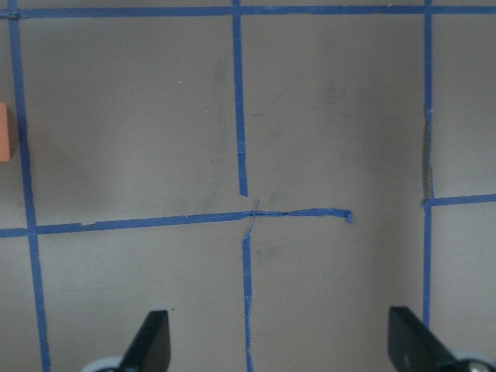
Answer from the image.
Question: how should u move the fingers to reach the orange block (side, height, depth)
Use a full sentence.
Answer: My fingers reach the orange block once I move 281mm left, 102mm up and 238mm forward.

